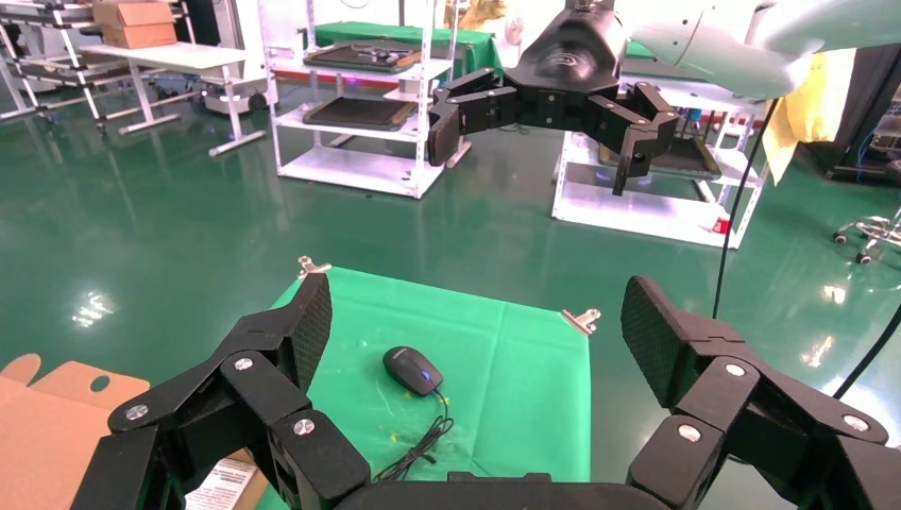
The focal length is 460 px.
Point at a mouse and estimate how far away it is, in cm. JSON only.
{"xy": [411, 369], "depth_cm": 70.4}
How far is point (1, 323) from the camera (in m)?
1.805
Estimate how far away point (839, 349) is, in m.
1.821
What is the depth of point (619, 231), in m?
2.606
